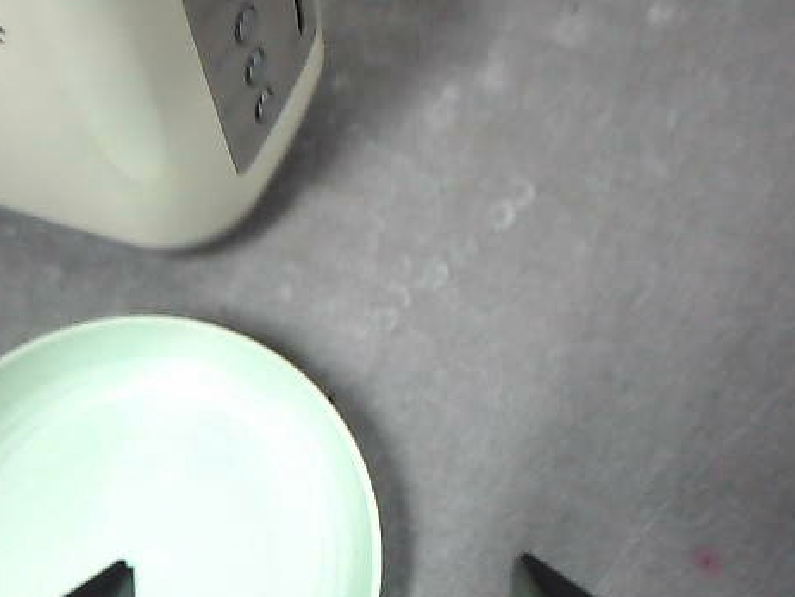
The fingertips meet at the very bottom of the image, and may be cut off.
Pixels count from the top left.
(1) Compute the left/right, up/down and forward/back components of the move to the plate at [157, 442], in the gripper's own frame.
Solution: 7.1 centimeters left, 6.8 centimeters down, 20.1 centimeters forward
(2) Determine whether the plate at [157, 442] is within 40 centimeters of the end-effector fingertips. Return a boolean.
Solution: True
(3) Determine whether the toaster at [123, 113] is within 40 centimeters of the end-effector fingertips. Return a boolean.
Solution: True
